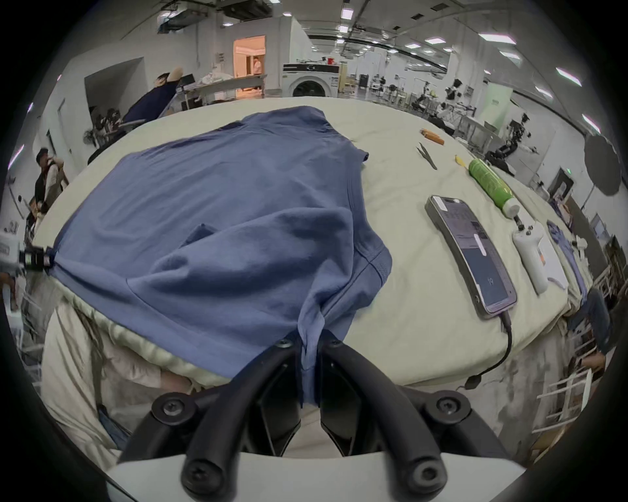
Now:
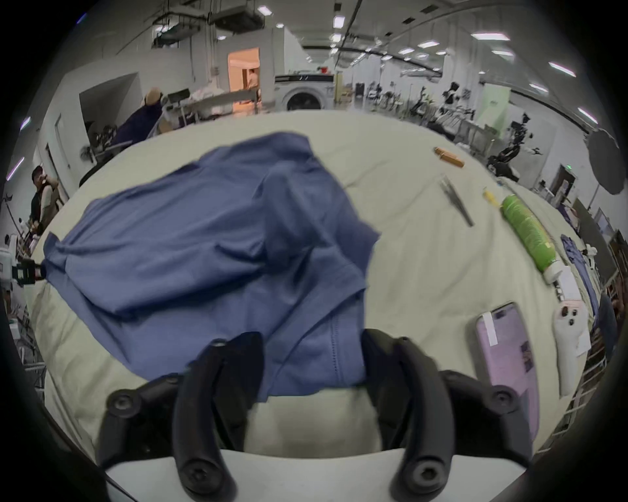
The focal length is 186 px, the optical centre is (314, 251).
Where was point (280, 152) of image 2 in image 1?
[304, 120]
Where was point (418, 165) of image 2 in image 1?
[402, 137]
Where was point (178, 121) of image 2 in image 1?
[181, 106]
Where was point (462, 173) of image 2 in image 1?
[441, 147]
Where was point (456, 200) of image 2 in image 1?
[426, 156]
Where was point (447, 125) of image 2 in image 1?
[448, 120]
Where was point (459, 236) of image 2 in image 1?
[423, 170]
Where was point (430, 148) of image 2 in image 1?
[418, 129]
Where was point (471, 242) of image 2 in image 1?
[433, 174]
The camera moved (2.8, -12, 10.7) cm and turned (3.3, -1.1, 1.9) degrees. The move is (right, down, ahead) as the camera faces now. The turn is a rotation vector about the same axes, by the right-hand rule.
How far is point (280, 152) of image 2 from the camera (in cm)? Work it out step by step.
Match in image 1: (304, 120)
Lens distortion: too large to triangulate
Depth ~ 25.2 cm
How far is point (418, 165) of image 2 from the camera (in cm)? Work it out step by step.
Match in image 1: (402, 137)
Lens distortion: too large to triangulate
Depth ~ 31.0 cm
